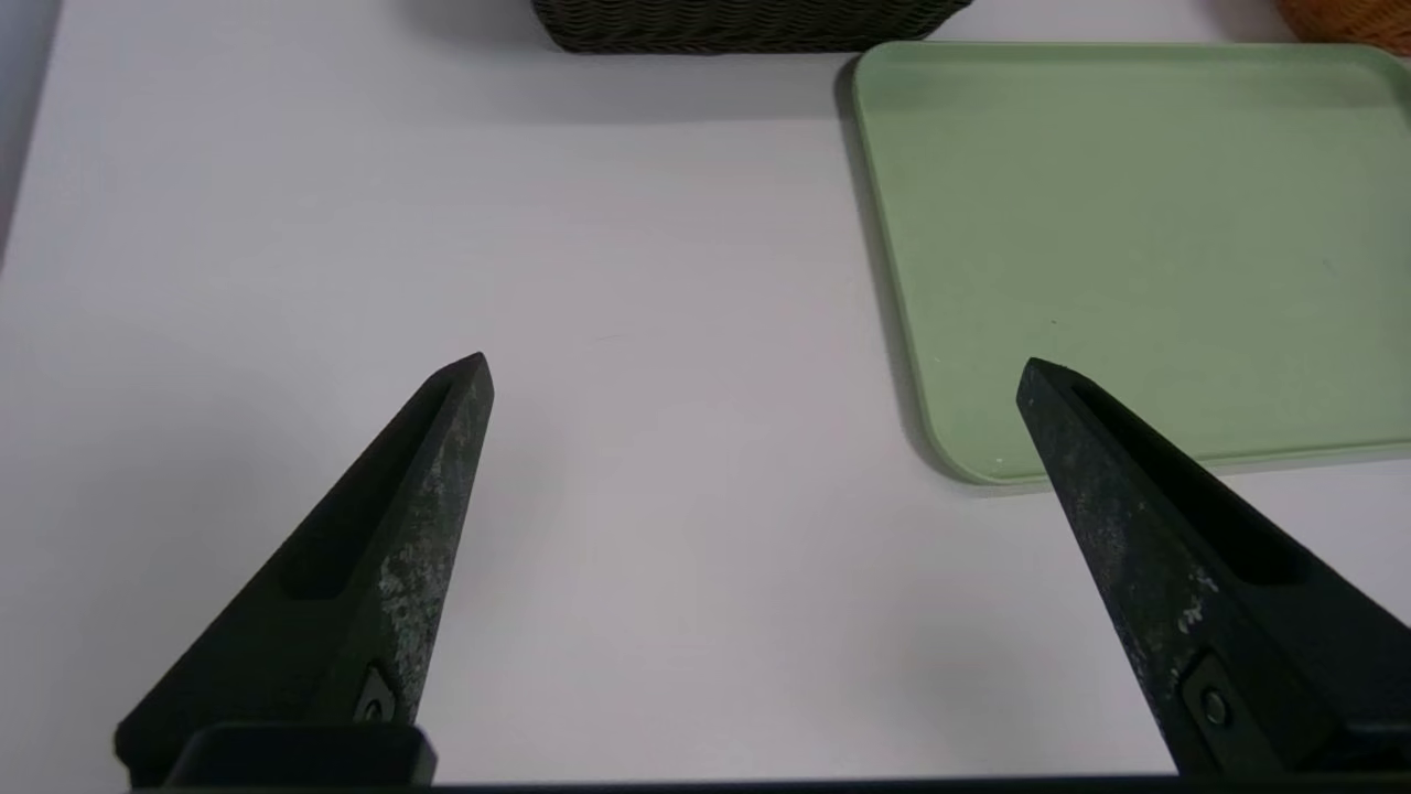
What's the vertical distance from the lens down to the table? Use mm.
The camera is at 320mm.

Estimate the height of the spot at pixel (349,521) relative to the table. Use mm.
Its height is 232mm.

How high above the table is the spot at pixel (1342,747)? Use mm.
Its height is 256mm.

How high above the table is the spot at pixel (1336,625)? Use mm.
Its height is 252mm.

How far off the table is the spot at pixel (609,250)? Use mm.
It's 0mm up.

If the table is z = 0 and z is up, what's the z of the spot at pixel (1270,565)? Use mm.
Its height is 245mm.

